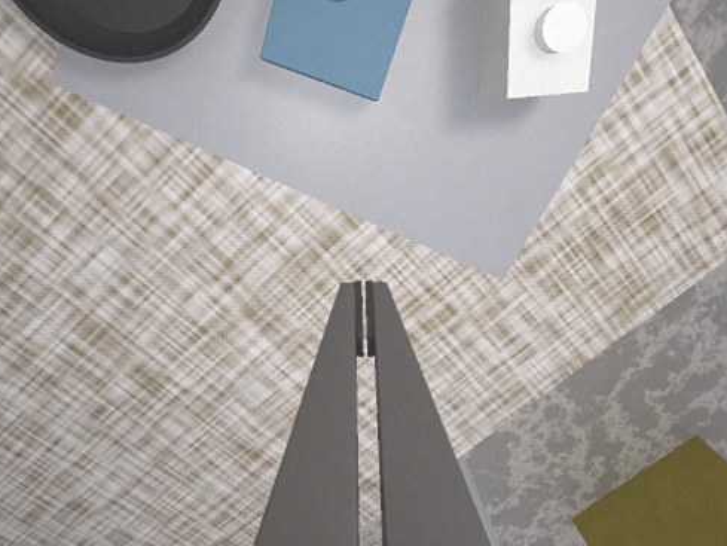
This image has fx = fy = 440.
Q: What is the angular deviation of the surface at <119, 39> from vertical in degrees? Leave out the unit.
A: 50
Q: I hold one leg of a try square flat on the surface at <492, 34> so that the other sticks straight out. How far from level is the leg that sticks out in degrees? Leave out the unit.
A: 0
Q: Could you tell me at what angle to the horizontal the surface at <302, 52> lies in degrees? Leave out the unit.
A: 0
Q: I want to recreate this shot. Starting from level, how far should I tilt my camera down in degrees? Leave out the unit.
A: 68
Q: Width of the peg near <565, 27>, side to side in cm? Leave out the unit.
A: 2
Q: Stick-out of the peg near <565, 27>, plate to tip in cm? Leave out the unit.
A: 1
